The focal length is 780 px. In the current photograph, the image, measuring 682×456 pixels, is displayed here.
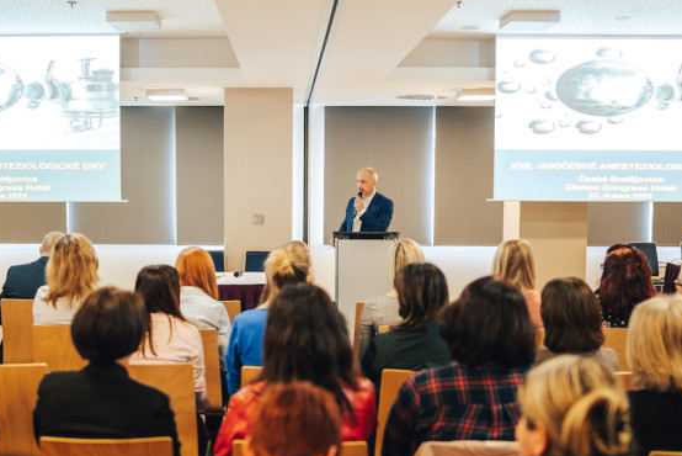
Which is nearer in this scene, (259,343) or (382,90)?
(259,343)

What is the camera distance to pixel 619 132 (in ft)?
24.6

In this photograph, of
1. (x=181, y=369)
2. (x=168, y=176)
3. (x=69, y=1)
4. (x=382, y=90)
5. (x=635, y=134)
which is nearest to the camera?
(x=181, y=369)

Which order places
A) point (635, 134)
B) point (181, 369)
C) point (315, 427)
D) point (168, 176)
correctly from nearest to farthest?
point (315, 427) → point (181, 369) → point (635, 134) → point (168, 176)

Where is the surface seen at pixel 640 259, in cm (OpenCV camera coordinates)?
(156, 17, 424)

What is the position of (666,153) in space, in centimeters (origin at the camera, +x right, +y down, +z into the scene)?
(300, -68, 758)

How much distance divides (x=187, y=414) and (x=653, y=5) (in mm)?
5507

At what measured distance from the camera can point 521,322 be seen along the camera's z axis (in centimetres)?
231

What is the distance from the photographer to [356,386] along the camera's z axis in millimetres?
2536

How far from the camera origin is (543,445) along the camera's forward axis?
155 centimetres

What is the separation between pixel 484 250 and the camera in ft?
36.4

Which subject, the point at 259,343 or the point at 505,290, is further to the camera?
the point at 259,343

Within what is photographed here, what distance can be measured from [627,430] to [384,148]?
31.5 feet

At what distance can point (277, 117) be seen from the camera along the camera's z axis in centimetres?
862

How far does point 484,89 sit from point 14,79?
5.03 metres

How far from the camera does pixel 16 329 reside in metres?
4.62

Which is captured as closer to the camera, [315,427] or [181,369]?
[315,427]

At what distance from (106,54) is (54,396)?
5445mm

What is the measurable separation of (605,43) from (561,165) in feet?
3.83

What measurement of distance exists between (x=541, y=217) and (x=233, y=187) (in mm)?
3292

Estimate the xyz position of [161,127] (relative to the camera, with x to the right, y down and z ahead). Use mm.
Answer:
(-2498, -1396, 10705)

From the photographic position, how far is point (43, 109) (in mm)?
7058

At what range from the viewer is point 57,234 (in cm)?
557
